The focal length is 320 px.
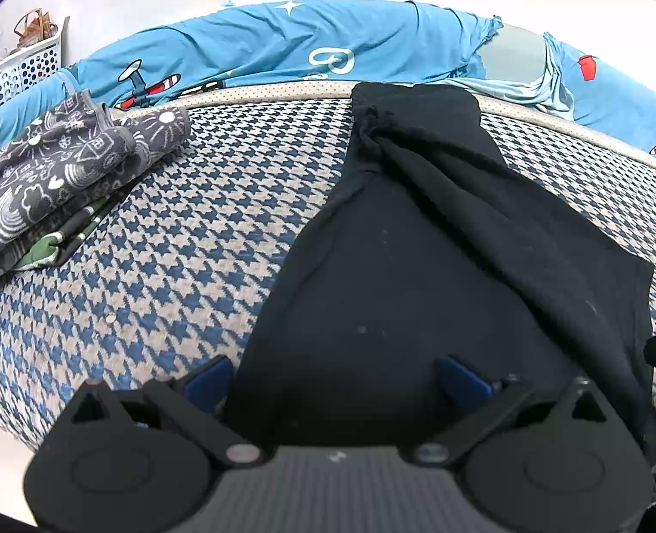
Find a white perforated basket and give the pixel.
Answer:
(20, 69)

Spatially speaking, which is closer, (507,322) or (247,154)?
(507,322)

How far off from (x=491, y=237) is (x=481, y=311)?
63 mm

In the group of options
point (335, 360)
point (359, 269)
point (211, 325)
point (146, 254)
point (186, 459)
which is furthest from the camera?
point (146, 254)

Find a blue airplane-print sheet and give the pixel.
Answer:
[287, 47]

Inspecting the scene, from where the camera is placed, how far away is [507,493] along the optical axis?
42 mm

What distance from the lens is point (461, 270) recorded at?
7.61 inches

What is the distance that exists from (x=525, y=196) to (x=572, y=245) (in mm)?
58

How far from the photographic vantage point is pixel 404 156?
0.255 m

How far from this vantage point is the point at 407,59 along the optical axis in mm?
426

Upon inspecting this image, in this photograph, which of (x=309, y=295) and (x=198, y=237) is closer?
(x=309, y=295)

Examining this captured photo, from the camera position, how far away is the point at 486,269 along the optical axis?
0.191 meters

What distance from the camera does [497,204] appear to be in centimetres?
22.7

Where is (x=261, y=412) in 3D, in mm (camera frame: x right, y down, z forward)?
(-31, 67, 135)

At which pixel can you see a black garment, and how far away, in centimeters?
[416,262], 20.1 centimeters

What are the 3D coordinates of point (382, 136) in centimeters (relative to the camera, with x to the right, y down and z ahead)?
(4.8, -11.7, 26.8)

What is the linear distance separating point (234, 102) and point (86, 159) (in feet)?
1.028

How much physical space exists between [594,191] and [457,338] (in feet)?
1.019

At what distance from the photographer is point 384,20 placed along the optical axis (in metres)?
0.400

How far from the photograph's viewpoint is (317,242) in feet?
0.675
